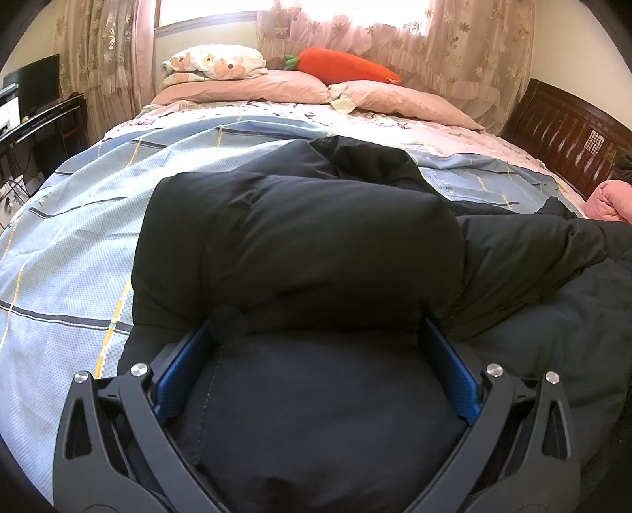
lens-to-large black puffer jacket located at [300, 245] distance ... 3 inches
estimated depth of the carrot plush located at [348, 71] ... 32 inches
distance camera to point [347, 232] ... 3 inches
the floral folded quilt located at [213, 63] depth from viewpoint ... 23 inches
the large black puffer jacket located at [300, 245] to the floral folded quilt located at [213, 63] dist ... 34 inches
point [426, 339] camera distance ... 4 inches
